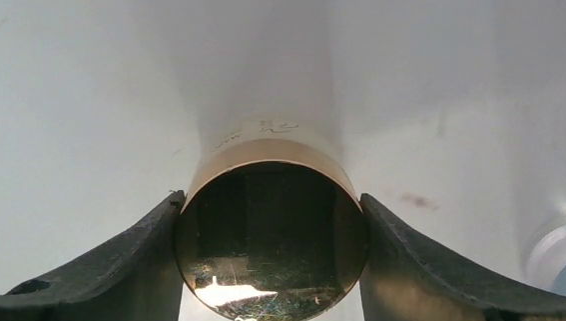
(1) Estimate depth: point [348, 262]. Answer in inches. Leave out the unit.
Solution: 4.9
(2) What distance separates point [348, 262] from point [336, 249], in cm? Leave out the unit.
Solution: 0.5
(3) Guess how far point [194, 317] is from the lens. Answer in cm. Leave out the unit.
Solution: 19.9
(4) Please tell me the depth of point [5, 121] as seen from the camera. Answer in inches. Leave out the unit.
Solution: 6.6
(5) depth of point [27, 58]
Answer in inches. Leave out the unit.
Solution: 6.2
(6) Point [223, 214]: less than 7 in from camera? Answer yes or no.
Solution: yes
